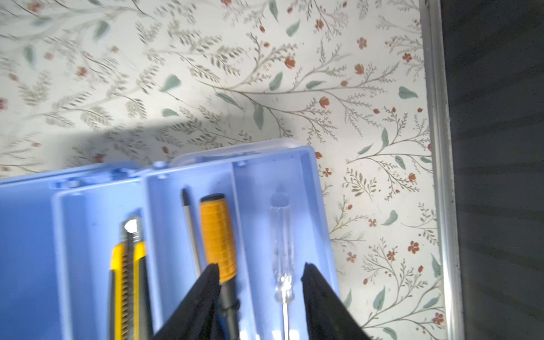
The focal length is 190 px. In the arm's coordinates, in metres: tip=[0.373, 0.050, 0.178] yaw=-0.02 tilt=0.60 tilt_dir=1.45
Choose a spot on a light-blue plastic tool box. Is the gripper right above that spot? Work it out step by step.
Light-blue plastic tool box: at (63, 210)
Spot straight below the gripper: (255, 243)
Offset right in the picture ≈ -0.159 m
Offset up in the picture ≈ 0.024 m
Picture right, in the arm's axes = (cos(yaw), sin(yaw)) = (cos(-0.02), sin(-0.02)) = (1.000, -0.020)
Picture up, in the arm's axes = (-sin(yaw), cos(yaw)) = (0.020, 1.000)
Move = offset right × picture right + offset up × picture up = -0.159 × (1.000, -0.020) + 0.024 × (0.020, 1.000) = (-0.159, 0.027) m
New position = tip + move = (0.373, 0.050) + (-0.159, 0.027) = (0.214, 0.077) m
Distance to move = √((-0.159)² + 0.027²) = 0.161 m
Lined up (within 0.02 m)? 0.161 ≥ 0.02, so no
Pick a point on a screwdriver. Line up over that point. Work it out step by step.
Screwdriver: at (218, 235)
Spot straight below the gripper: (255, 243)
Offset right in the picture ≈ -0.026 m
Offset up in the picture ≈ 0.010 m
Picture right, in the arm's axes = (cos(yaw), sin(yaw)) = (cos(-0.02), sin(-0.02)) = (1.000, -0.020)
Picture up, in the arm's axes = (-sin(yaw), cos(yaw)) = (0.020, 1.000)
Move = offset right × picture right + offset up × picture up = -0.026 × (1.000, -0.020) + 0.010 × (0.020, 1.000) = (-0.026, 0.011) m
New position = tip + move = (0.373, 0.050) + (-0.026, 0.011) = (0.347, 0.061) m
Distance to move = √((-0.026)² + 0.011²) = 0.028 m
Lined up already (within 0.02 m)? 0.028 ≥ 0.02, so no
